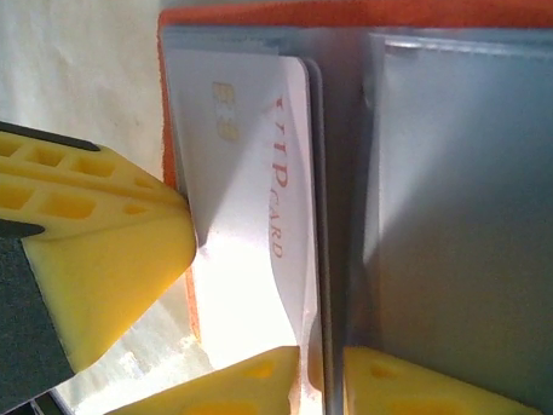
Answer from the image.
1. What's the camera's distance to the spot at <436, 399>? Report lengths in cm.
7.0 cm
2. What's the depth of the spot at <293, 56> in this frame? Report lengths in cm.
7.4 cm
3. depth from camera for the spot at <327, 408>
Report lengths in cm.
9.4 cm
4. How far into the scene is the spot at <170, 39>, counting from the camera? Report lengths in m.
0.112 m
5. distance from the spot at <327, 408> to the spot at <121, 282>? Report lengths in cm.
5.2 cm
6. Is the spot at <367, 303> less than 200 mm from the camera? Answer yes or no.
yes
